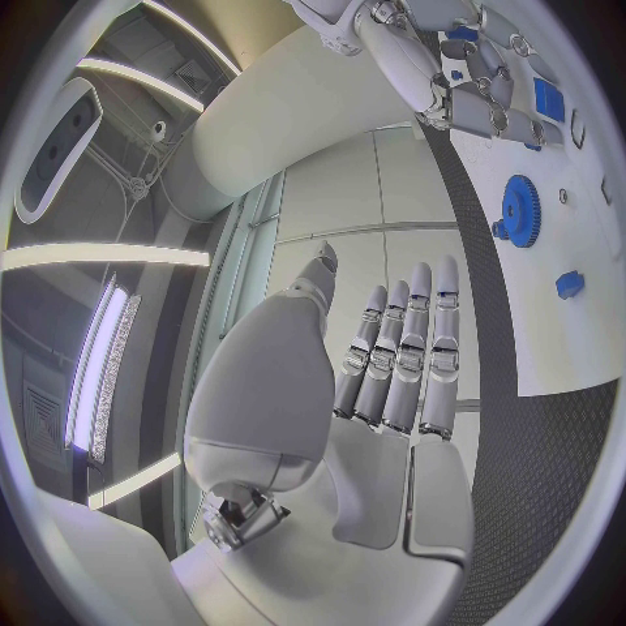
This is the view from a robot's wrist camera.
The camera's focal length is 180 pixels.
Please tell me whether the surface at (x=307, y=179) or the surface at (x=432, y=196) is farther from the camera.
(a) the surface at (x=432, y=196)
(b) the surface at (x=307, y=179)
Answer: b
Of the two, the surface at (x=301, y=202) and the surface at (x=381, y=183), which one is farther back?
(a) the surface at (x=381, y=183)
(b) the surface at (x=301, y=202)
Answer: b
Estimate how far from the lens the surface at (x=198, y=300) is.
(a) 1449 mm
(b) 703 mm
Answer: a
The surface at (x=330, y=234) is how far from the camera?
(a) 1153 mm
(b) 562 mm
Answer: a
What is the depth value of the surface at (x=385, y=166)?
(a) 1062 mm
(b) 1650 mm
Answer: a
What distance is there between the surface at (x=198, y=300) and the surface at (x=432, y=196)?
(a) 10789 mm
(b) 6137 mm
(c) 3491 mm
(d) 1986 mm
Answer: d
